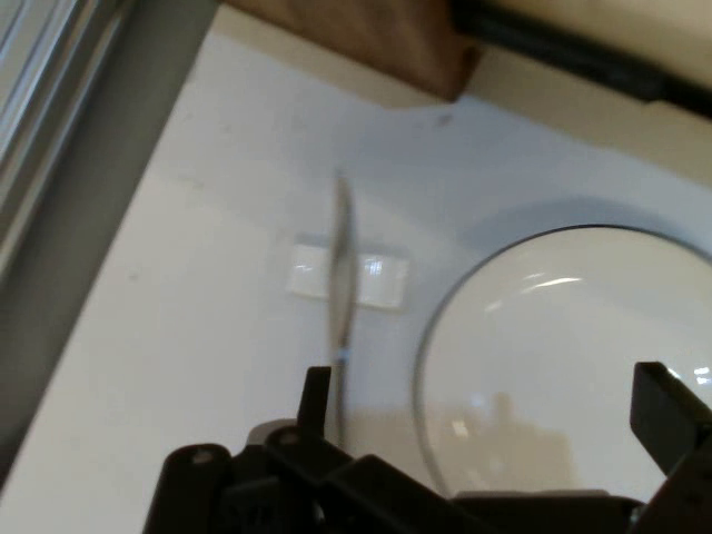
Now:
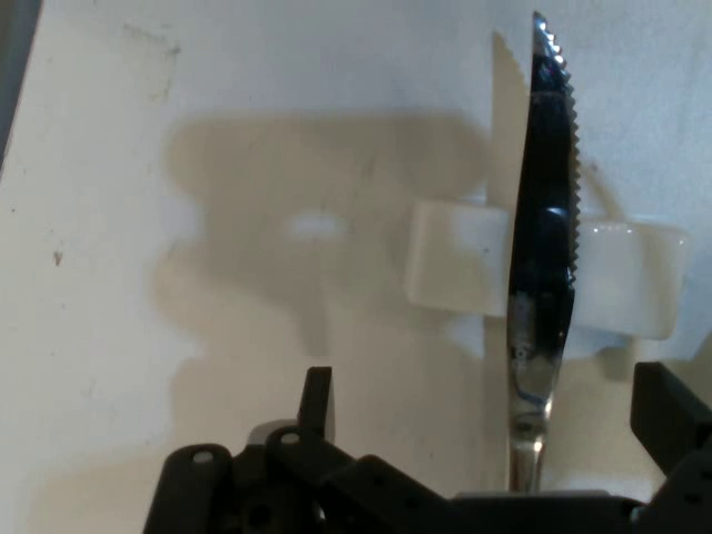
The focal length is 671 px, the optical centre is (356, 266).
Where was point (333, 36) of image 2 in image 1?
[269, 178]
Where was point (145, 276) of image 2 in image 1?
[171, 288]
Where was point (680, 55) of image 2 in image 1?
[416, 187]
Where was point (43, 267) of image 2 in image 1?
[125, 284]
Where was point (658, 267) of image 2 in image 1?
[396, 274]
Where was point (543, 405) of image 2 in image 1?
[349, 348]
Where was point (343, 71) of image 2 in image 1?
[272, 193]
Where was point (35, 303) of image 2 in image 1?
[117, 302]
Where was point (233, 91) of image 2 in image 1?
[224, 202]
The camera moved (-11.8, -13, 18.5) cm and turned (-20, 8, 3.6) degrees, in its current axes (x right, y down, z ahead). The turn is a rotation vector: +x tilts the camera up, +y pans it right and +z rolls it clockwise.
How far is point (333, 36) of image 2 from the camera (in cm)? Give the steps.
Same point in image 1: (269, 178)
Lens distortion: small
Corrected for the turn = (269, 178) rotated by (20, -8, -3.6) degrees = (140, -80)
Parallax in x = 140 − 333 = -193 px
Pixels from centre = 140 − 356 = -216 px
Depth = (focal length × move right − pixels from centre × move ahead) ÷ parallax = (671 × (-11.8) − (-216) × 18.5) ÷ (-193) = (-7917.8 − (-3996)) ÷ (-193) = -3921.8 ÷ (-193) = 20.3 cm
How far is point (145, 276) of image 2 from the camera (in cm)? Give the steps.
Same point in image 1: (171, 288)
Lens distortion: small
Corrected for the turn = (171, 288) rotated by (20, -8, -3.6) degrees = (46, 57)
Parallax in y = 57 − 276 = -219 px
Pixels from centre = 57 − 266 = -209 px
Depth = (focal length × move down − pixels from centre × move ahead) ÷ parallax = (671 × (-13) − (-209) × 18.5) ÷ (-219) = (-8723 − (-3866.5)) ÷ (-219) = -4856.5 ÷ (-219) = 22.2 cm
